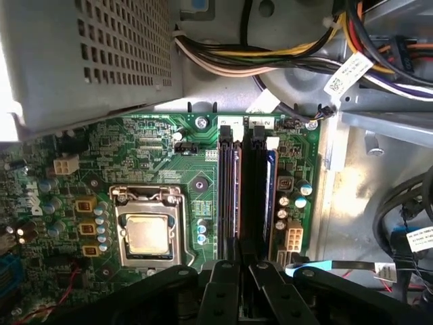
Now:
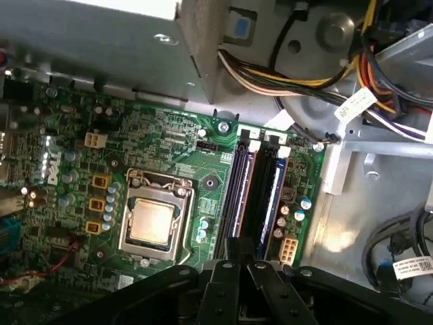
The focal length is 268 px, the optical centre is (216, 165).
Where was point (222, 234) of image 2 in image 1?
[223, 233]
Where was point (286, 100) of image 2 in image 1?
[267, 75]
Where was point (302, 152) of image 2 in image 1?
[294, 134]
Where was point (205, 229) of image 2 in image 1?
[203, 233]
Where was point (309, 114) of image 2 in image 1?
[296, 85]
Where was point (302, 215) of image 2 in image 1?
[304, 201]
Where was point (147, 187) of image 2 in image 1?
[135, 202]
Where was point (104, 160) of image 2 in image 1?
[82, 181]
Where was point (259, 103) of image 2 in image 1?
[237, 84]
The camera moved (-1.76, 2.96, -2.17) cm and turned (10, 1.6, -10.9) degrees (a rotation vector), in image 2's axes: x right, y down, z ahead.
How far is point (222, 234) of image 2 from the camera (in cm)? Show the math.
Same point in image 1: (223, 233)
Lens distortion: small
Corrected for the turn = (223, 233) rotated by (-10, -1.6, 10.9) degrees = (197, 285)
Parallax in y = 285 − 234 = 51 px
Pixels from centre = 285 − 165 = 120 px
Depth = (focal length × move down − pixels from centre × move ahead) ÷ parallax = (268 × 2.96 − 120 × (-2.17)) ÷ 51 = (793.28 − (-260.4)) ÷ 51 = 1053.68 ÷ 51 = 20.7 cm
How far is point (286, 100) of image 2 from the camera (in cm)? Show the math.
Same point in image 1: (267, 75)
Lens distortion: small
Corrected for the turn = (267, 75) rotated by (-10, -1.6, 10.9) degrees = (269, 135)
Parallax in y = 135 − 100 = 35 px
Pixels from centre = 135 − 165 = -30 px
Depth = (focal length × move down − pixels from centre × move ahead) ÷ parallax = (268 × 2.96 − (-30) × (-2.17)) ÷ 35 = (793.28 − 65.1) ÷ 35 = 728.18 ÷ 35 = 20.8 cm
